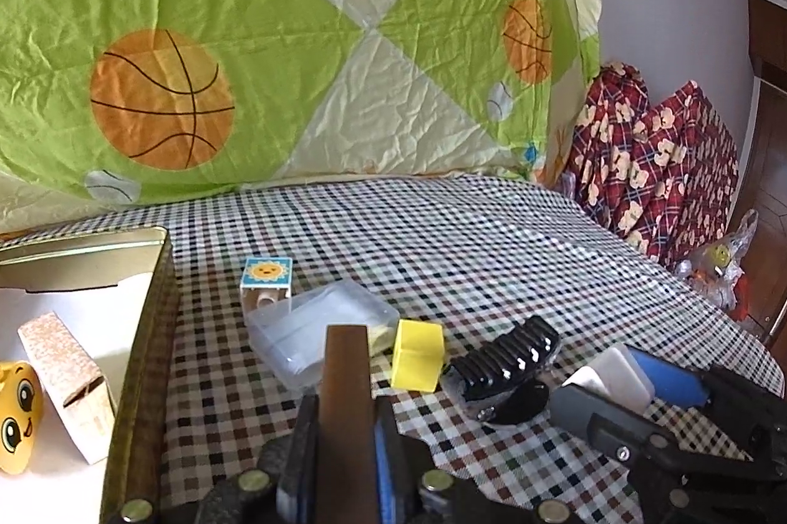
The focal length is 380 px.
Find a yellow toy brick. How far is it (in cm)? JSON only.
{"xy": [420, 351], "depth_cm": 19.3}
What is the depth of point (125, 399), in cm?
12.4
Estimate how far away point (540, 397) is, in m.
0.183
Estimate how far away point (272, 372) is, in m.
0.211
